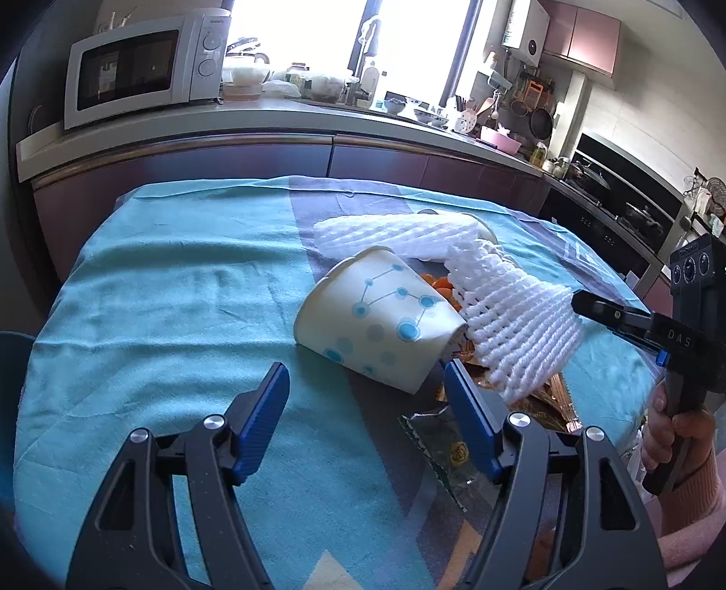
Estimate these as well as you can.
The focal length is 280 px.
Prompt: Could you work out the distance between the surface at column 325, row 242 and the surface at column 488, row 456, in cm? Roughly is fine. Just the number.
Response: 19

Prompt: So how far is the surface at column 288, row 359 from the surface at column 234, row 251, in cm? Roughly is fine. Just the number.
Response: 11

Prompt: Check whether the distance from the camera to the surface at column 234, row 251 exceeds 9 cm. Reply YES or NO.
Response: YES.

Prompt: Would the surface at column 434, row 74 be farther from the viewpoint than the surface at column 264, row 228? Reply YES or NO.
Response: YES.

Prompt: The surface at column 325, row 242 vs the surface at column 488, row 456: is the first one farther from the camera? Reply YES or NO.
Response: YES.

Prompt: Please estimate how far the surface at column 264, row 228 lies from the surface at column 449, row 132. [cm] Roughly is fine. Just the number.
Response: 131

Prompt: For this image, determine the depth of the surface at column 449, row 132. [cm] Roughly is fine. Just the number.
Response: 119

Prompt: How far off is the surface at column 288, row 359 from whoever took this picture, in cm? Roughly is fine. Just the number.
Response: 16

